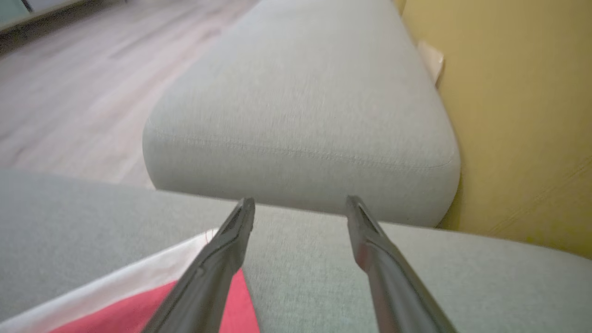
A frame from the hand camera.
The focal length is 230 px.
depth difference (point column 351, row 110 farther than point column 49, row 296) = 20.4 cm
point column 441, row 64 distance from viewpoint = 53.0 cm
point column 441, row 64–point column 478, row 211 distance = 37.2 cm
point column 478, row 211 range from camera = 36.4 cm
point column 374, row 201 distance from lens = 36.1 cm
point column 374, row 201 ↔ point column 340, row 162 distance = 8.6 cm
lens-to-point column 221, row 155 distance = 36.4 cm
d(point column 221, row 155, point column 351, row 110) = 22.6 cm
